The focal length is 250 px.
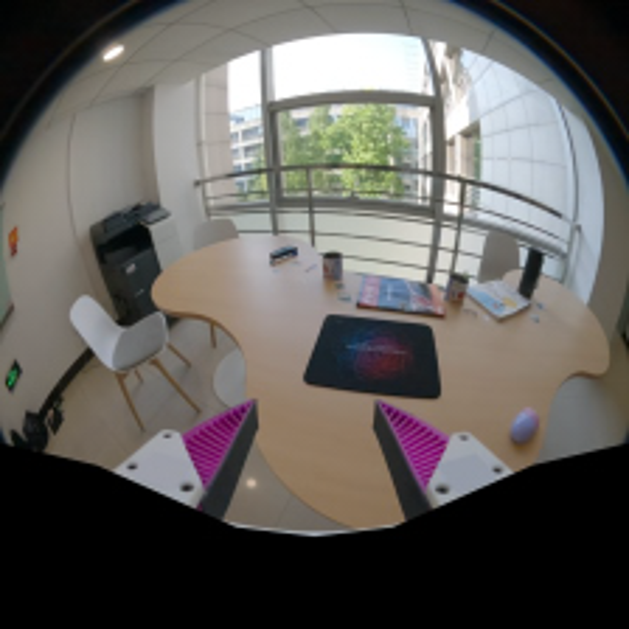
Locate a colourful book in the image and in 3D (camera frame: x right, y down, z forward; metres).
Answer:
(397,293), at (0.271, -0.067, 0.777)

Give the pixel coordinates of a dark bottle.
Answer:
(532,270)

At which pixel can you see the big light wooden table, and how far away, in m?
(268, 282), 0.889 m

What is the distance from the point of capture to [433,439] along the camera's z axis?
9.8 cm

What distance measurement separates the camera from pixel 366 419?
0.421 metres

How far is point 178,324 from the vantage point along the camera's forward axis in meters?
1.988

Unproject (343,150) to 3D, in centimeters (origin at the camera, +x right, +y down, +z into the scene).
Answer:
(24.4, -137.6, 172.7)

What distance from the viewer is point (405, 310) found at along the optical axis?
69.4cm

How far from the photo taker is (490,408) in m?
0.391

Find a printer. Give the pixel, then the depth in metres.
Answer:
[127,248], 1.499 metres

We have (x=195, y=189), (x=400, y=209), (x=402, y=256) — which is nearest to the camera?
(x=400, y=209)

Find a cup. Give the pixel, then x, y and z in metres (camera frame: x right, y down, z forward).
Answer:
[332,270], at (0.063, -0.150, 0.855)

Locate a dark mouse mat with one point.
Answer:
(372, 355)

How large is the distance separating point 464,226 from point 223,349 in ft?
7.073

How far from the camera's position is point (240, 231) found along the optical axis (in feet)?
8.354

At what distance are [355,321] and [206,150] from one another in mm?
2779

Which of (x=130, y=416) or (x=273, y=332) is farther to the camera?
(x=130, y=416)

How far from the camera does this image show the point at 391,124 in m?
1.467

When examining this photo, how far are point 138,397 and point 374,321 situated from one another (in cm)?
162.2

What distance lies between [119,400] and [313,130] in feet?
8.771

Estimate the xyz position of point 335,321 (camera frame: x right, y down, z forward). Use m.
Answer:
(0.056, 0.021, 0.672)

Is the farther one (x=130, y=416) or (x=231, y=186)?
(x=231, y=186)

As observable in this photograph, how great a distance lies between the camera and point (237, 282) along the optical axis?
2.981 ft
